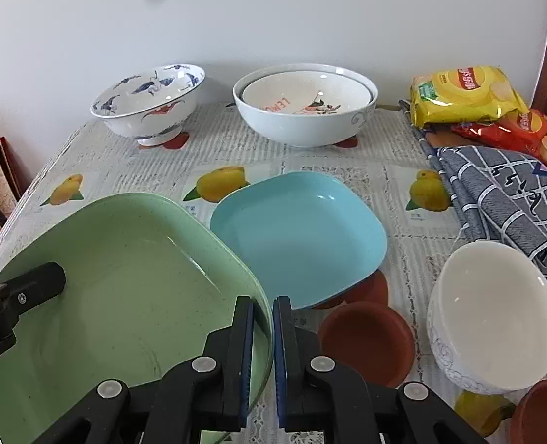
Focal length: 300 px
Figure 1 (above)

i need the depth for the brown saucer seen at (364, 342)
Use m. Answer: About 0.20 meters
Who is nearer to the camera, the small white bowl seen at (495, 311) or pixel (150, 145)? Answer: The small white bowl seen at (495, 311)
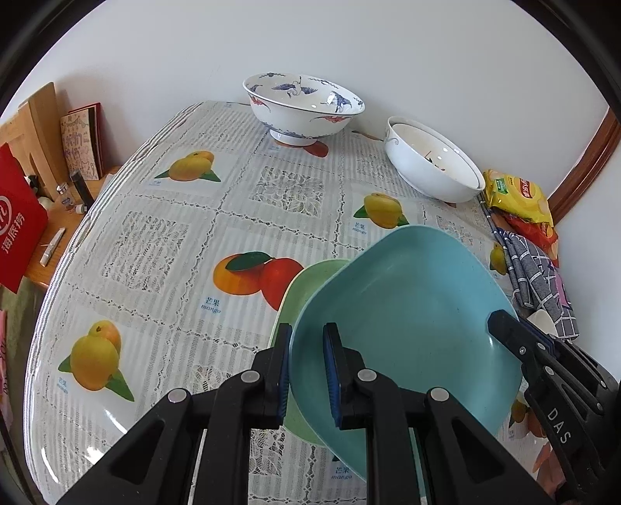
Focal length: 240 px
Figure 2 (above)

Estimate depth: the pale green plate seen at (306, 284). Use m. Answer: About 0.18 meters
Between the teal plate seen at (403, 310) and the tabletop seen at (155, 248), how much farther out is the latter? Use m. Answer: About 0.05 meters
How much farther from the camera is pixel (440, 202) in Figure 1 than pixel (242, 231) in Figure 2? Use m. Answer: 0.09 meters
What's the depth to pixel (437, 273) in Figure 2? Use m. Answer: About 0.15 meters
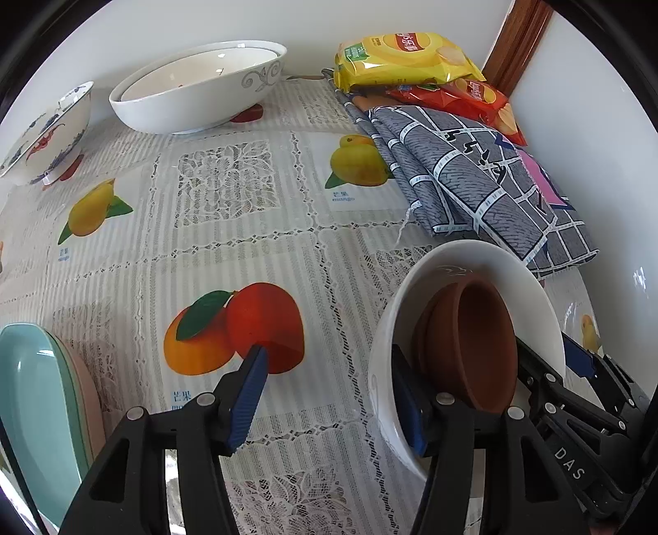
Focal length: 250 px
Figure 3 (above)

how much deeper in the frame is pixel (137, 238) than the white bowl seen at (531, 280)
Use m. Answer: About 0.04 meters
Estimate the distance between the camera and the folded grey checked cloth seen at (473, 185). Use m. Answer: About 0.13 meters
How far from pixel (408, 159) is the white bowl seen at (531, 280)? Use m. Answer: About 0.13 meters
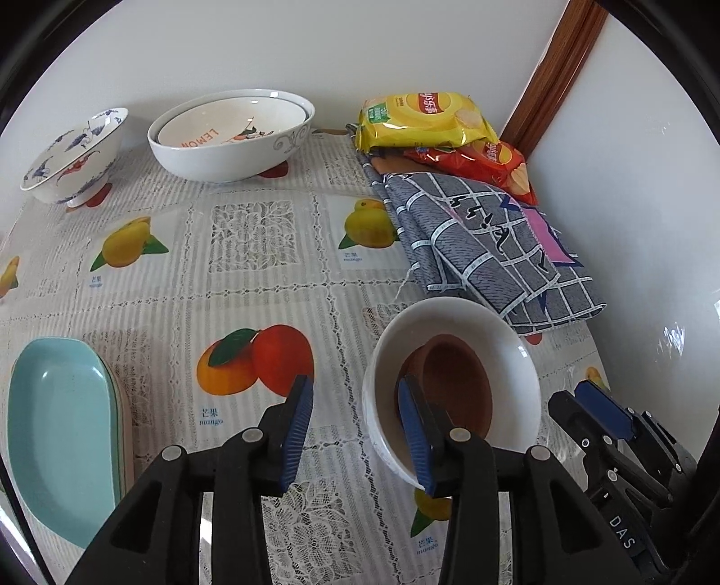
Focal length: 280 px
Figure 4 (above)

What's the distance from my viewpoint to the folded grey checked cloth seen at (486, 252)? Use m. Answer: About 0.20 meters
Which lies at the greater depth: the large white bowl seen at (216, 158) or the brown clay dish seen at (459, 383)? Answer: The large white bowl
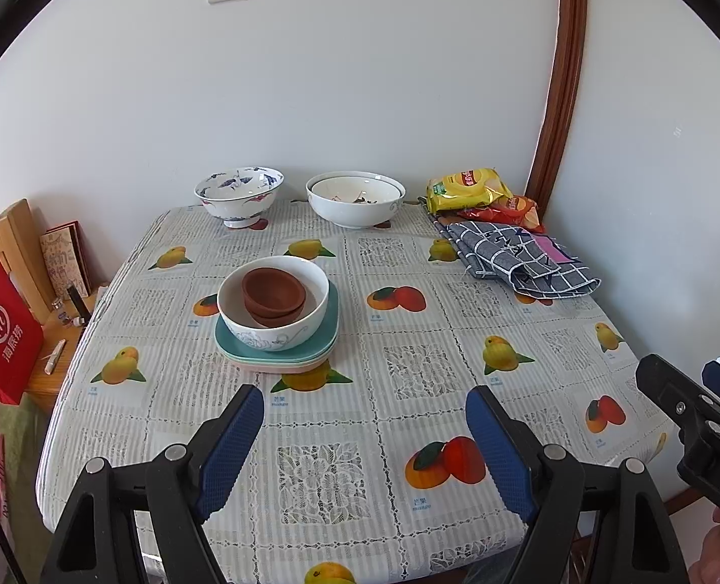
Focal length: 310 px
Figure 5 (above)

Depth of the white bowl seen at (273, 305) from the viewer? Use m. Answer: About 0.33 meters
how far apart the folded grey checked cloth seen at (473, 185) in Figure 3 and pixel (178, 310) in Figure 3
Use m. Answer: About 0.20 meters
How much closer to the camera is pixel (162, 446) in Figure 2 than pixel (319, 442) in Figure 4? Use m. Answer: 0.12 meters
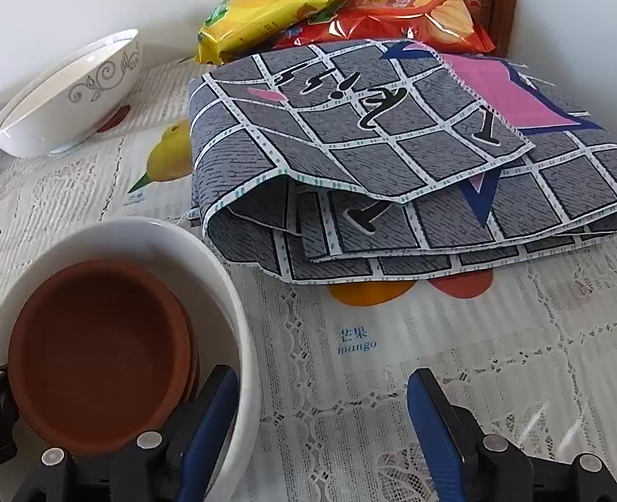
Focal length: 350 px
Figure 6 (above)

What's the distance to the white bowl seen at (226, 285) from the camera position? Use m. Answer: About 0.10 meters
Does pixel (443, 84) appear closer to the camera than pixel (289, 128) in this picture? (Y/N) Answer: N
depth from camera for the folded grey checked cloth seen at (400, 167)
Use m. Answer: About 0.16 meters
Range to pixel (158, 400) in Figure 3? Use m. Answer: About 0.11 meters
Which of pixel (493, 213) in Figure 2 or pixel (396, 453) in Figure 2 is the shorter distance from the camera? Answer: Pixel (396, 453) in Figure 2
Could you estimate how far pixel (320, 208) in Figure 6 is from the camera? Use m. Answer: About 0.16 meters
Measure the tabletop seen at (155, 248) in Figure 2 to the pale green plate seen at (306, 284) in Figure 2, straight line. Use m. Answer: About 0.15 meters
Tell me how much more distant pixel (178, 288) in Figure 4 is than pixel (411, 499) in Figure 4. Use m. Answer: About 0.03 meters
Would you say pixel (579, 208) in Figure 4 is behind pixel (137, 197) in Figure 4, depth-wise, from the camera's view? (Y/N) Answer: Y
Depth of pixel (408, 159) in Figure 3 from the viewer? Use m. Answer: About 0.17 meters
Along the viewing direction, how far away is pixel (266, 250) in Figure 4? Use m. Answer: About 0.23 meters
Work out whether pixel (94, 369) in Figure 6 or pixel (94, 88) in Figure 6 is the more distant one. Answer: Pixel (94, 88) in Figure 6
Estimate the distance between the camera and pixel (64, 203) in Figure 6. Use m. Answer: About 0.23 meters
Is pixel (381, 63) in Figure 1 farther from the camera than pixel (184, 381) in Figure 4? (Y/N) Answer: Y
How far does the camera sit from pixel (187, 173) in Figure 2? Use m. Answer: About 0.25 meters
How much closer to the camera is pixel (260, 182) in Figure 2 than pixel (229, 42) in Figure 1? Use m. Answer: 0.18 meters
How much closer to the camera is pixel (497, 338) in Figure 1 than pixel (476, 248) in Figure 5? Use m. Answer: 0.29 meters
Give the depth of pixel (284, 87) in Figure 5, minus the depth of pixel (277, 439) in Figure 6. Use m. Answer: 0.42 meters
